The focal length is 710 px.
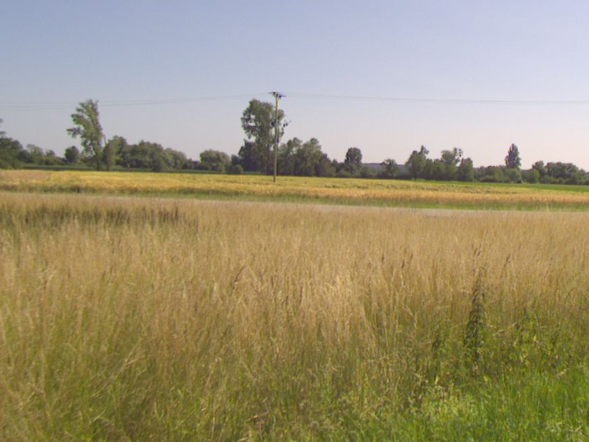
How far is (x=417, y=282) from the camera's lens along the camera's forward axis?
6.73 metres

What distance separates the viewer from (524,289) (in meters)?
6.97

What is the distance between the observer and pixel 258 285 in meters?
6.55

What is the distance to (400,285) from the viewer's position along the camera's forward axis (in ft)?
22.6

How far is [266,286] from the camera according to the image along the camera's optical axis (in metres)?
6.76

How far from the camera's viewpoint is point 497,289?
730 cm

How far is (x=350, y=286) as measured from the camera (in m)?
7.10

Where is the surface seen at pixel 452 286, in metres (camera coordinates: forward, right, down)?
(7.05, 1.60, 0.63)

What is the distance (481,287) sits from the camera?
6978 mm

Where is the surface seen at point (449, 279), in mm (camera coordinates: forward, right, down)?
(7289, 1627, 587)

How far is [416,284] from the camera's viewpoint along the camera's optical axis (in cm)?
686

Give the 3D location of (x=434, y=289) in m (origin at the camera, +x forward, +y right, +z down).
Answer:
(7.95, 1.60, 0.73)
